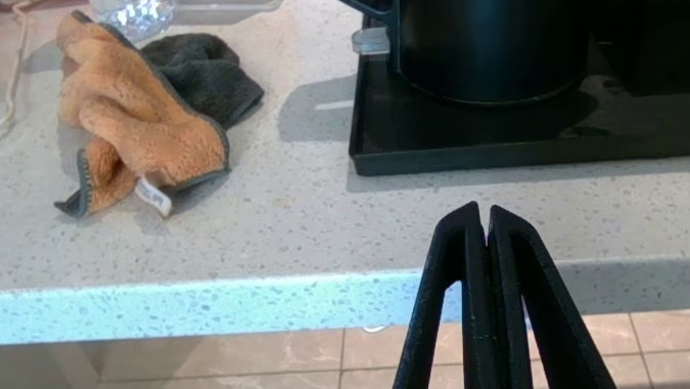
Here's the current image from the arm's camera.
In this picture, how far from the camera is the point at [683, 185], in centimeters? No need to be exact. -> I'd estimate 35 cm.
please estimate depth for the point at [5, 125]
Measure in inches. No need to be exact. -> 19 in, roughly.
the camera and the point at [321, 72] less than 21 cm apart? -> no
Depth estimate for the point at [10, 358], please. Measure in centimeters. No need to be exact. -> 116 cm, roughly.
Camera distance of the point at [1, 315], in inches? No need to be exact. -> 14 in, roughly.
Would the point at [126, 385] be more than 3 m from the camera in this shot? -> no
